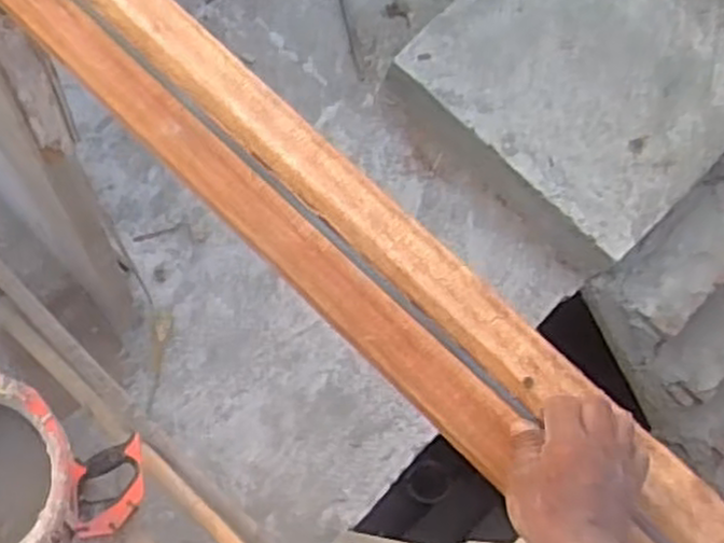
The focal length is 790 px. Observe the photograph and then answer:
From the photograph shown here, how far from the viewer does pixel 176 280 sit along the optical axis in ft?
9.026

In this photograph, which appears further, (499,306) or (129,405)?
(129,405)

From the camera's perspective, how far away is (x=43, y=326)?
1677 millimetres

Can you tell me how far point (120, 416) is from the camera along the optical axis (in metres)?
1.746

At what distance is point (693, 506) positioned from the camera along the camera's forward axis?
25.54 inches

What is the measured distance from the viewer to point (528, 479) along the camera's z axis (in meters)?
0.579

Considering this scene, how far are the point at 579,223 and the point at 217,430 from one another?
1.433 m

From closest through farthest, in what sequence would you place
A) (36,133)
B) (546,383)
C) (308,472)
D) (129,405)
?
1. (546,383)
2. (36,133)
3. (129,405)
4. (308,472)

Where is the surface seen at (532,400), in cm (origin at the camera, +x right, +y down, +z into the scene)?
(13.0, 10.1, 65.3)

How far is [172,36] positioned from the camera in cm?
69.4

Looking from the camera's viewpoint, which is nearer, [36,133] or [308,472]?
[36,133]

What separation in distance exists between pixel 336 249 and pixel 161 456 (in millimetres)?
1209

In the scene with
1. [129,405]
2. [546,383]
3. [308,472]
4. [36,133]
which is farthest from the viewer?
[308,472]

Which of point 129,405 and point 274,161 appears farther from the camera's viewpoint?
point 129,405

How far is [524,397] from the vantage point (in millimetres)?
656

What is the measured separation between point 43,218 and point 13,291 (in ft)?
3.249

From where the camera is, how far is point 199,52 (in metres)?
0.693

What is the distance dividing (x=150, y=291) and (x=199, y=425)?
502 millimetres

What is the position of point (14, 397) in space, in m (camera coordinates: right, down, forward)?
(-0.474, 0.172, 1.022)

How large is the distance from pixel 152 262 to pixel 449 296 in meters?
2.233

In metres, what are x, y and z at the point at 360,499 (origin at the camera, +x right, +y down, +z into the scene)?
(-0.014, 0.759, 2.669)

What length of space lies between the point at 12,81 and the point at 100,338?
1663 mm

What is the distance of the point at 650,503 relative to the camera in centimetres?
64.6
